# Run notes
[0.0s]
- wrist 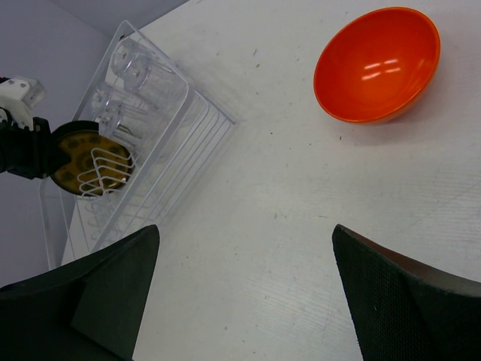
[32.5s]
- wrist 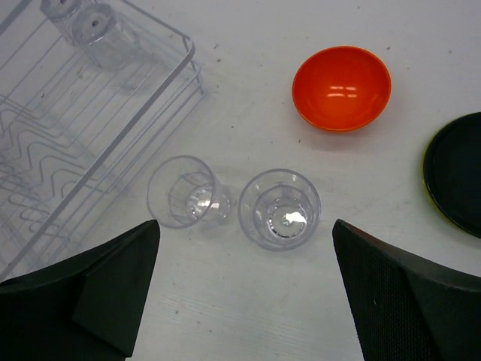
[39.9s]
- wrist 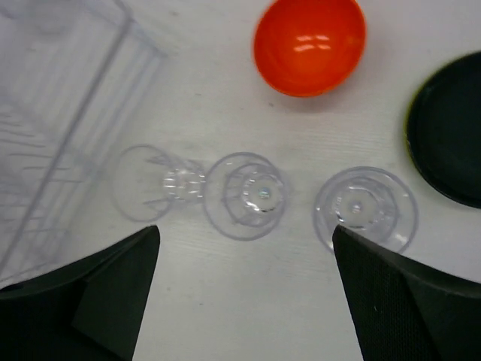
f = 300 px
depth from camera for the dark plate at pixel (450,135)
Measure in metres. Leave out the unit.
0.285
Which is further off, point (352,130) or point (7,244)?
point (7,244)
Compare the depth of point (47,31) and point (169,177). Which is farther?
point (47,31)
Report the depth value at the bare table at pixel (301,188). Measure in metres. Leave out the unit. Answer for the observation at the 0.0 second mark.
0.352
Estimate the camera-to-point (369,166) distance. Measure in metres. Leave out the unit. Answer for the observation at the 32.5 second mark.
0.366
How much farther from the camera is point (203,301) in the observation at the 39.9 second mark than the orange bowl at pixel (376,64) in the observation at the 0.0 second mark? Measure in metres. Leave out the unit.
0.088
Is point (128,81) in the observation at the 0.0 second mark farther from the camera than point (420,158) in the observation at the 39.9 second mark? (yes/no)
yes
